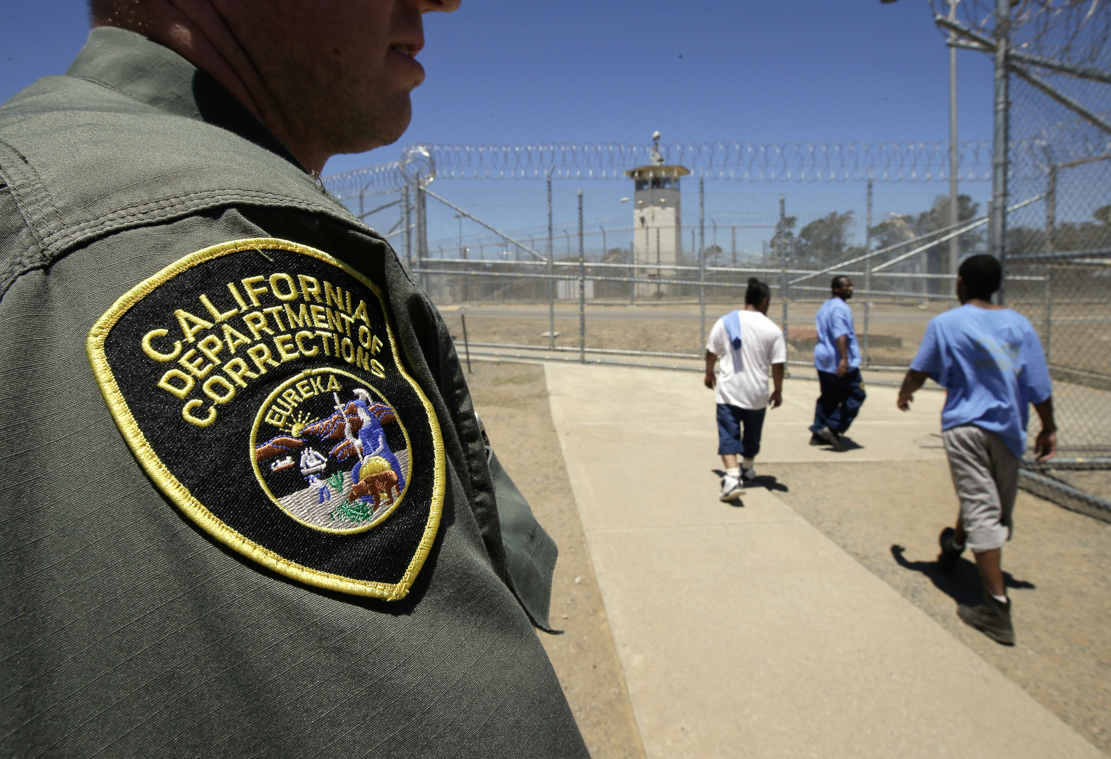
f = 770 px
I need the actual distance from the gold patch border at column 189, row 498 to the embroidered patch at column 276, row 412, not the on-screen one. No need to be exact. approx. 3 centimeters
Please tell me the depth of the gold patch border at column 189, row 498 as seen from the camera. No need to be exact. approx. 21 centimeters
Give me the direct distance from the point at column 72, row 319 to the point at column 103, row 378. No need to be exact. approx. 2 centimeters
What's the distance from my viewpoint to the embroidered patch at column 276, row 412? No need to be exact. approx. 22 centimeters
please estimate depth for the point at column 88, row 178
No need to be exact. approx. 23 centimeters
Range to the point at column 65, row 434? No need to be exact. approx. 21 centimeters
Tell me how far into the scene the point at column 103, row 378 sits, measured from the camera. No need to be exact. approx. 21 centimeters
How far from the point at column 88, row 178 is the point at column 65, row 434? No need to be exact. approx. 8 centimeters
